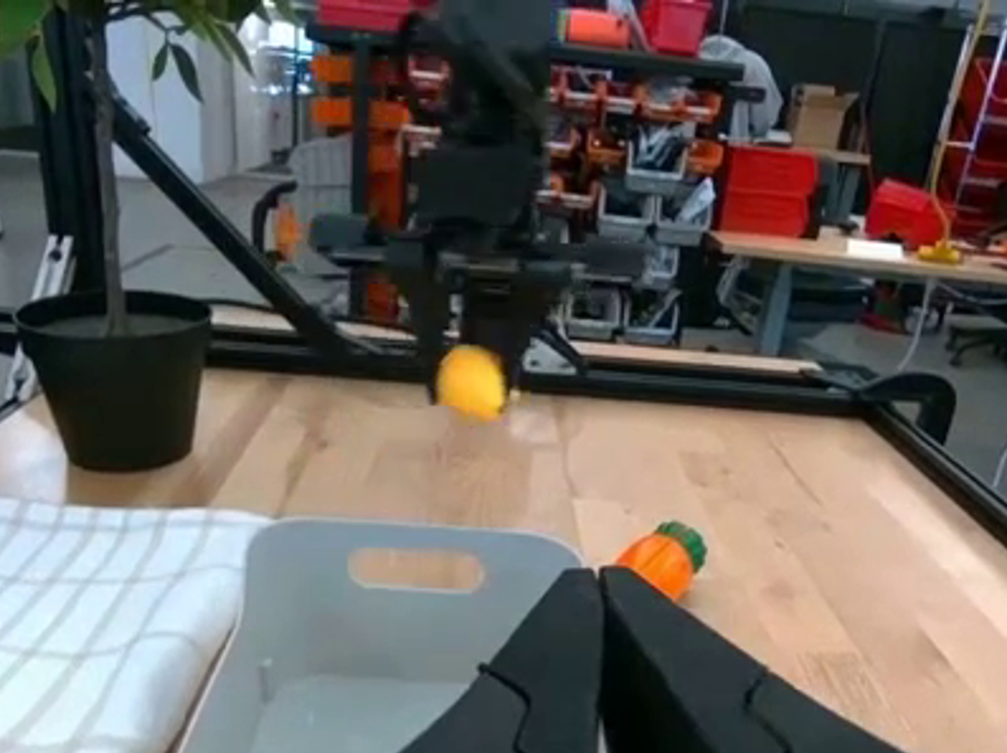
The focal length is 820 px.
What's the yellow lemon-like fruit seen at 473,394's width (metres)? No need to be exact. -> Approximately 0.04 metres.
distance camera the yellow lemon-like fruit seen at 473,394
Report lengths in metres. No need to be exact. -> It's about 0.43 metres away.
